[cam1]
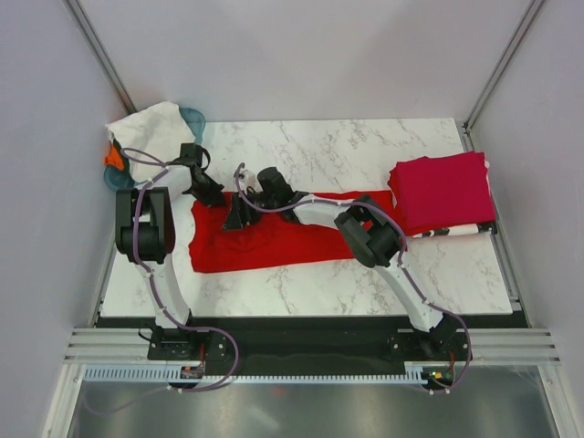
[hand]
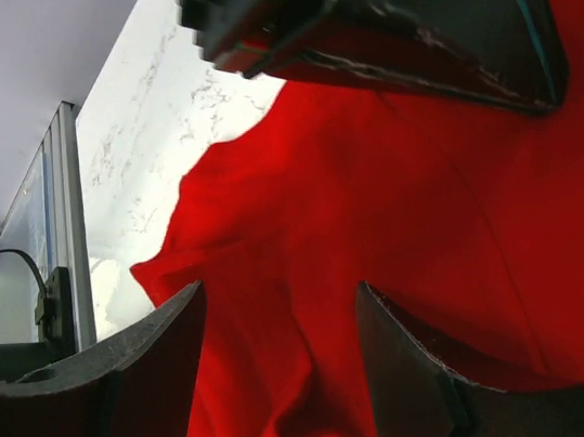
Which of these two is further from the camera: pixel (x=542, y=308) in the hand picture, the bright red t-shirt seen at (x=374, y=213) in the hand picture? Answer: the bright red t-shirt seen at (x=374, y=213) in the hand picture
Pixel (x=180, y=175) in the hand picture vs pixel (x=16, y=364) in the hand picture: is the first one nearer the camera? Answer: yes
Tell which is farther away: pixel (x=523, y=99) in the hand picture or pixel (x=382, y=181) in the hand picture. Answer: pixel (x=382, y=181) in the hand picture
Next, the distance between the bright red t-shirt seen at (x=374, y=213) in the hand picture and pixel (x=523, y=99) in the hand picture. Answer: 6.2 cm
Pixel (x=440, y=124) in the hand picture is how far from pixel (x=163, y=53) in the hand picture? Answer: 25.0 cm
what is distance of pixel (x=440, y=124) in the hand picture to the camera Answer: 14.0 cm
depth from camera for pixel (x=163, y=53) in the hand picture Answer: 32.1 cm
